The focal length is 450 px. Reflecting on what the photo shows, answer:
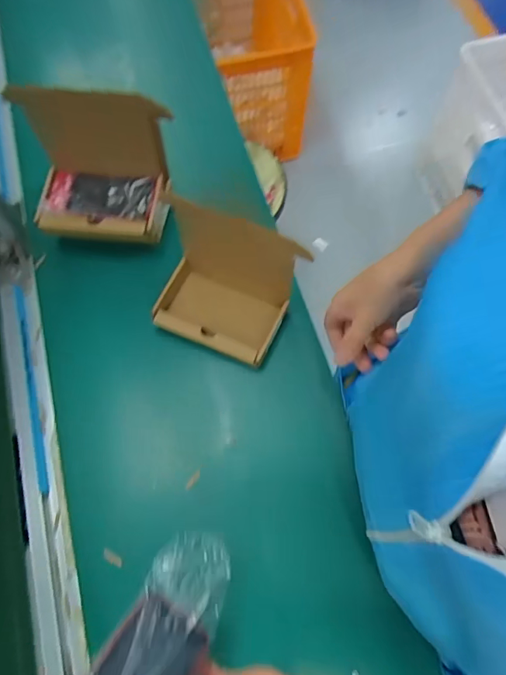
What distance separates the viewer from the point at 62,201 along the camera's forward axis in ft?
1.712

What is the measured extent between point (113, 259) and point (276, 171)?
636mm

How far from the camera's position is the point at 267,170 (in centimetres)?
108.5

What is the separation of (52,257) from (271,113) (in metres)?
1.285

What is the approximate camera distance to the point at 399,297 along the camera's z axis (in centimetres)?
41.2

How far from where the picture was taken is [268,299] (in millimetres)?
509

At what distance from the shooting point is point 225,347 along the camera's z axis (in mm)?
490

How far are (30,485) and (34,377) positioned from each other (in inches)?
4.48

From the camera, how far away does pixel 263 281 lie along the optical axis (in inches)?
19.38

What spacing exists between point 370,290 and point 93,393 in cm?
37.9

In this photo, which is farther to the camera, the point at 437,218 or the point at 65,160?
the point at 65,160

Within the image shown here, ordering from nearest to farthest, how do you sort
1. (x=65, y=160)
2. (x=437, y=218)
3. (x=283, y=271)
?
(x=437, y=218) < (x=283, y=271) < (x=65, y=160)

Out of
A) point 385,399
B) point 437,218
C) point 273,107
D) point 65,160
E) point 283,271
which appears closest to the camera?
point 385,399

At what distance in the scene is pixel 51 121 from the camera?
498mm

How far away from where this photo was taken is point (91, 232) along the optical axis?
0.516 m

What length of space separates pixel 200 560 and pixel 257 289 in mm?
276

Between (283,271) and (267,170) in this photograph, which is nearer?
(283,271)

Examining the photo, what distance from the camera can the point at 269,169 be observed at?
1083 mm

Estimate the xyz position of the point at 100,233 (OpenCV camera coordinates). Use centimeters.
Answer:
(-17.5, -11.9, 51.7)

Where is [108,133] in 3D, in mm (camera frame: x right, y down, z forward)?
(-162, -229, 508)

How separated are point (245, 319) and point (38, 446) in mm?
258

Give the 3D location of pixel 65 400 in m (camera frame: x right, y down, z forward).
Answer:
(-0.244, 0.082, 0.584)

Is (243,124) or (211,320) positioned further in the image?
(243,124)
